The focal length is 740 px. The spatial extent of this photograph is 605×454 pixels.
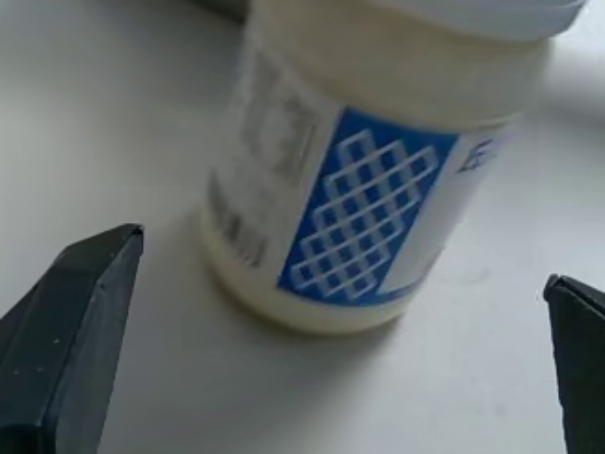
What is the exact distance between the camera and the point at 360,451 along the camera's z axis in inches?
6.56

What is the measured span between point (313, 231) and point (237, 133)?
0.028 m

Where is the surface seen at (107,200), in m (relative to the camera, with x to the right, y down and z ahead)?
(-0.052, -0.007, 0.193)

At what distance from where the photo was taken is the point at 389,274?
0.167m

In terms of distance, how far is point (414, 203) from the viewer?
0.153 m

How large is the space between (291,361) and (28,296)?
0.104 m

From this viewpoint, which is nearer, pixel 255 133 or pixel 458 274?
pixel 255 133

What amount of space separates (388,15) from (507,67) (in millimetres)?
25

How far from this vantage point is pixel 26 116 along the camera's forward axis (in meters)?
0.211

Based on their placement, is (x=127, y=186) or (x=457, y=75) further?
(x=127, y=186)

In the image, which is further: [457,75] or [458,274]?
[458,274]

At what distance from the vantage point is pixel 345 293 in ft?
0.553

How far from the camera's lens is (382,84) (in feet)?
0.444

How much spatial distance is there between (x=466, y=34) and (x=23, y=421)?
0.096m

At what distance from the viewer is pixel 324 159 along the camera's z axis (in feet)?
0.483

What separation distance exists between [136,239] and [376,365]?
0.308 ft

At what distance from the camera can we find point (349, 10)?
13.2 centimetres

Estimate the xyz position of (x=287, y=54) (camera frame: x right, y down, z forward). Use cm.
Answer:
(-0.3, -3.4, 14.2)

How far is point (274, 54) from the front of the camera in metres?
0.145

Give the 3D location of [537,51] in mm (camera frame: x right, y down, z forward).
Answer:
(45, -34, 139)

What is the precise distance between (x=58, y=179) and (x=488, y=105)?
0.115 metres
